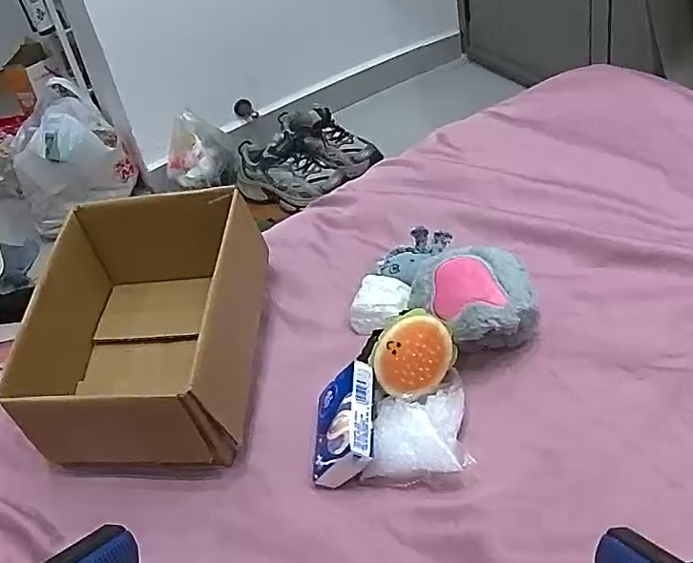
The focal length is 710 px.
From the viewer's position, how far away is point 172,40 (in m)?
1.433

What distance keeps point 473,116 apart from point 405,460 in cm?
42.9

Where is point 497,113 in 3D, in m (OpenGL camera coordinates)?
(0.159, 0.181, -0.733)

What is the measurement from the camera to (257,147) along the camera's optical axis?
58.13 inches

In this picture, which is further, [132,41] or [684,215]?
[132,41]

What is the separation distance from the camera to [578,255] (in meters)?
0.560

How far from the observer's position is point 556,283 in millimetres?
543

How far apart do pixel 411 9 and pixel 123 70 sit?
2.431 ft

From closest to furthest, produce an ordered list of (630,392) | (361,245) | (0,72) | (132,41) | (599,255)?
(630,392), (599,255), (361,245), (132,41), (0,72)

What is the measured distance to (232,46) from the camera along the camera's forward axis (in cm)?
151.9

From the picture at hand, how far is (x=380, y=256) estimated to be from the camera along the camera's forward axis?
0.609 metres

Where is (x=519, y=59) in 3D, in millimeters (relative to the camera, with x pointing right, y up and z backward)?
(429, 566, -1701)

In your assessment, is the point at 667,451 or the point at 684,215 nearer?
the point at 667,451

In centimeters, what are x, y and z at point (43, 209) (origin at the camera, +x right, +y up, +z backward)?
(-65.4, 16.7, -144.4)

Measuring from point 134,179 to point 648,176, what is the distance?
4.025 feet

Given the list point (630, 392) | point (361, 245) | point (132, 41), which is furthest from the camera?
point (132, 41)

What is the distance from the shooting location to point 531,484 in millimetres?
416

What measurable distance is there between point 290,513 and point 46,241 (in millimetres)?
1297

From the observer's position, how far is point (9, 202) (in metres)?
1.696

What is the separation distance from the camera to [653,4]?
77.9 centimetres

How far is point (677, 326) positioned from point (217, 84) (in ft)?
4.199

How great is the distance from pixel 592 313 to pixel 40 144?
1.243 metres
